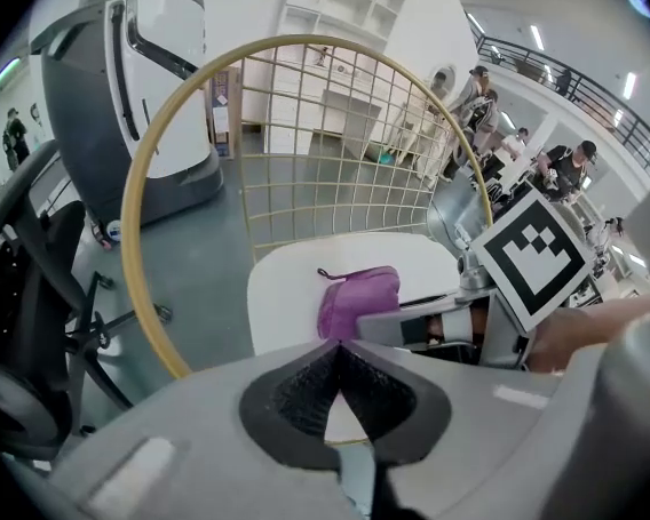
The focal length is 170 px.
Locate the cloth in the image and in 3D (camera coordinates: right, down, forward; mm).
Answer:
(358,301), at (35, 43, 176)

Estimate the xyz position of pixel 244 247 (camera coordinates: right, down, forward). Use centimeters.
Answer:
(-36.8, -5.6, 75.1)

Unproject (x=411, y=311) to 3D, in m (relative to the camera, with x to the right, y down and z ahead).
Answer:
(0.065, 0.040, 0.119)

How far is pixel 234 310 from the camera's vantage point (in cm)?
59.7

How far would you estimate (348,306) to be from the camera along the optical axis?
6.97 inches

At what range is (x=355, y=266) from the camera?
0.899 feet

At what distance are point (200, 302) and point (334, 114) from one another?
2153 millimetres

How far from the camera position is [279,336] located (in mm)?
167

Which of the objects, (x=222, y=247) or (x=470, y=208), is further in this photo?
(x=470, y=208)

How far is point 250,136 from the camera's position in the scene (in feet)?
4.67

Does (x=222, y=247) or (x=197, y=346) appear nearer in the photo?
(x=197, y=346)

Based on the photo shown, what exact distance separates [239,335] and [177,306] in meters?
0.27

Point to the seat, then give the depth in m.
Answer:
[300, 288], 0.213 m

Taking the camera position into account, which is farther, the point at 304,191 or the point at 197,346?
the point at 304,191

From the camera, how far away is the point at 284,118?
1.09 metres

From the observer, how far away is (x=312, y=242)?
27.4cm

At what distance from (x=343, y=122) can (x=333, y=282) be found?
7.288 feet

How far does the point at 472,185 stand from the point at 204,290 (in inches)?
176.31

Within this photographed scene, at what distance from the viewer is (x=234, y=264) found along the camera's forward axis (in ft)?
2.27
